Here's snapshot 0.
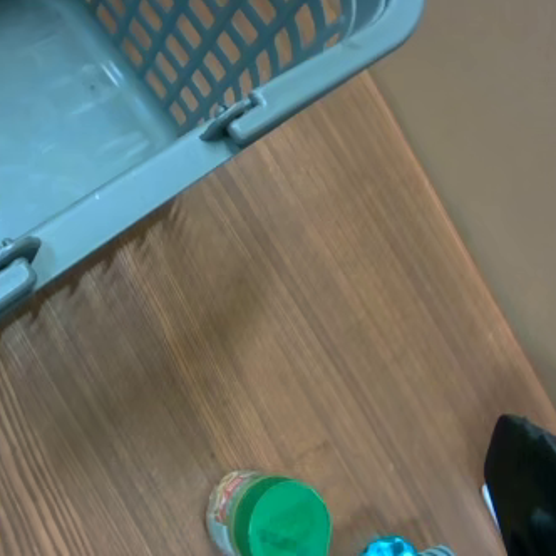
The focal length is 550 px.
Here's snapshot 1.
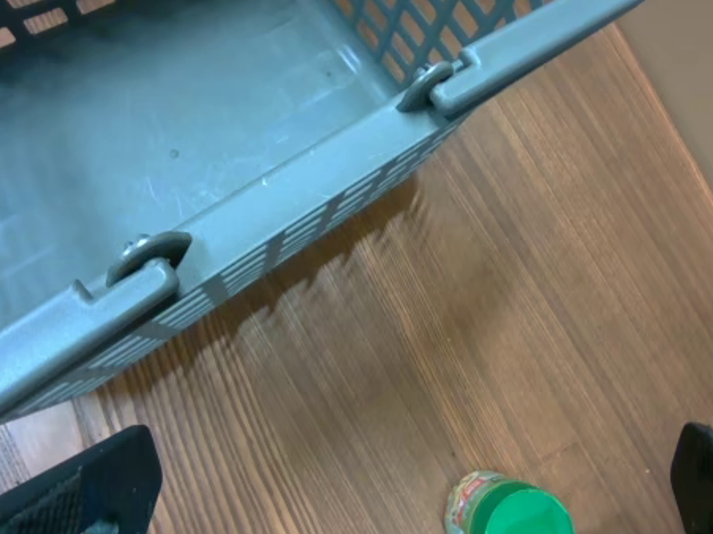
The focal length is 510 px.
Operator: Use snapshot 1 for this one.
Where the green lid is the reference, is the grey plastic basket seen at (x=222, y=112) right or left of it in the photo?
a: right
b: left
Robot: b
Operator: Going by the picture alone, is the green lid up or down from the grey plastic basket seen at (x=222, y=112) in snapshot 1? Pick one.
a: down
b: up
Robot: a
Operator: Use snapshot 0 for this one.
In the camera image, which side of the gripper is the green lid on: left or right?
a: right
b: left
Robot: a
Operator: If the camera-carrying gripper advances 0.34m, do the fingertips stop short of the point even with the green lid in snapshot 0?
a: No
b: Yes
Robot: a
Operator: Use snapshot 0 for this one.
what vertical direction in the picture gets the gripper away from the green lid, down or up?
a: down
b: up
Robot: b
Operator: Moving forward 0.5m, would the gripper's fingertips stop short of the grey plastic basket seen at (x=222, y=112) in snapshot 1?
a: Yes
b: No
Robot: b
